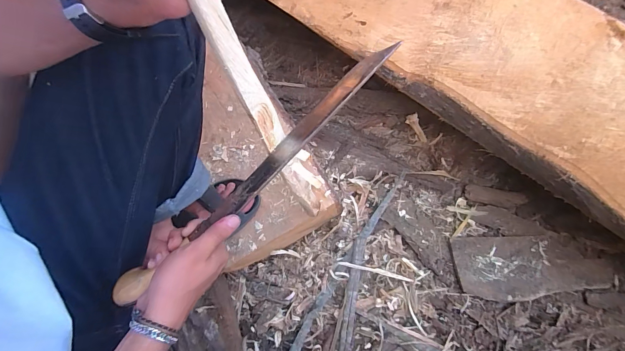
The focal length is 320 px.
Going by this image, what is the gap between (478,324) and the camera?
27.57 inches

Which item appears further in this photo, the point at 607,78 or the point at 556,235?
the point at 556,235

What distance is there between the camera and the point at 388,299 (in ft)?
2.497

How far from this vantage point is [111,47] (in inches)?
12.04

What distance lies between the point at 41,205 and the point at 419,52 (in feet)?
2.139

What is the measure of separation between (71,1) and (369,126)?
0.778 metres

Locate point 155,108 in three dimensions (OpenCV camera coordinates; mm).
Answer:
(-167, -71, 345)

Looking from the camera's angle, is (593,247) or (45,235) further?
(593,247)

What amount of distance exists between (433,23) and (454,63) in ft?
0.290

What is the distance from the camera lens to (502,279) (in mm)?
737

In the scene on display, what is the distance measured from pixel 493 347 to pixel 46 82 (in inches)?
34.57

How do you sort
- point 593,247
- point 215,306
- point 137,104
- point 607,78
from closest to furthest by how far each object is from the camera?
point 137,104
point 607,78
point 215,306
point 593,247

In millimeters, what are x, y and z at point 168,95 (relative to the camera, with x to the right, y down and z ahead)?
(-158, -88, 355)

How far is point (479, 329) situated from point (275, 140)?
2.059 ft

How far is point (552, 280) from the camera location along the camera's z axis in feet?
2.423

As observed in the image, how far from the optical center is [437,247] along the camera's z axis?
78.7cm

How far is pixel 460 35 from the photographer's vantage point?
2.036ft

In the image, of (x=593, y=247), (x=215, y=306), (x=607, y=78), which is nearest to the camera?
(x=607, y=78)

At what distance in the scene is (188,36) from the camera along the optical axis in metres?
0.344

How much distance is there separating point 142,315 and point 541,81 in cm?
71.0

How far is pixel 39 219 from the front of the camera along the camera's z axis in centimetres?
34.9

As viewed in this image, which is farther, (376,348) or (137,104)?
(376,348)

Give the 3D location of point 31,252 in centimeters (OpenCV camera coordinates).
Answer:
(-28.8, 7.9, 33.3)
